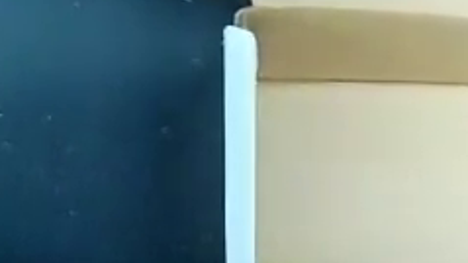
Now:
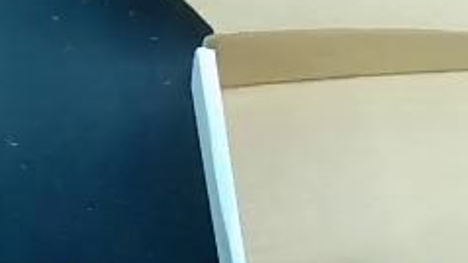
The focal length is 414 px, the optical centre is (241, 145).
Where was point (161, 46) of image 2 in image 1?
[193, 11]
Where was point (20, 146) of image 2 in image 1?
[14, 119]
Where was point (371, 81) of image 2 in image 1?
out of view
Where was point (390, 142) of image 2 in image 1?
out of view
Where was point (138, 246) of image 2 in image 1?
out of view
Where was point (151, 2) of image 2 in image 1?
out of view
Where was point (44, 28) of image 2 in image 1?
out of view
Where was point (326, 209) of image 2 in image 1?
[384, 253]
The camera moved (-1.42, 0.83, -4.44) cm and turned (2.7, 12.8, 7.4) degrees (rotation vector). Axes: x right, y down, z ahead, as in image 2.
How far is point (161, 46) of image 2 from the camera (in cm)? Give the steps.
Same point in image 1: (193, 11)
Lens distortion: too large to triangulate
Depth by eye: about 16.7 cm
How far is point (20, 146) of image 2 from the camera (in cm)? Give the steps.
Same point in image 1: (14, 119)
Lens distortion: too large to triangulate
Depth by eye: about 14.9 cm
